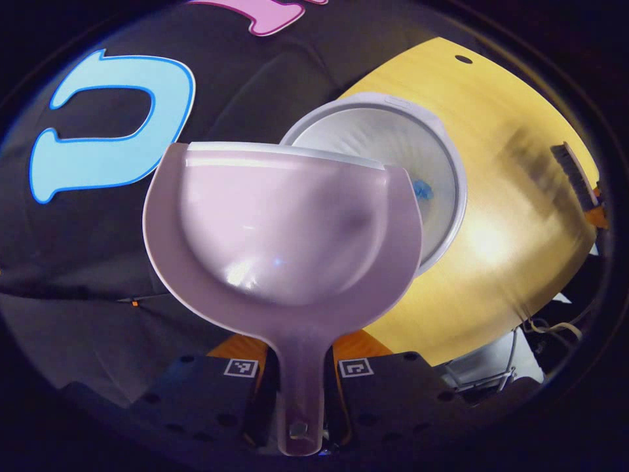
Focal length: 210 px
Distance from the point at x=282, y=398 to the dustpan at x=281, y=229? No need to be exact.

Around 5 inches

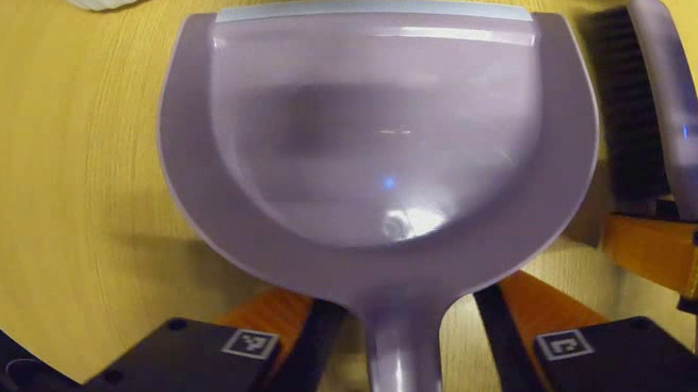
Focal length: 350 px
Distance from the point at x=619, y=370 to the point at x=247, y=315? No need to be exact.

Around 4 inches

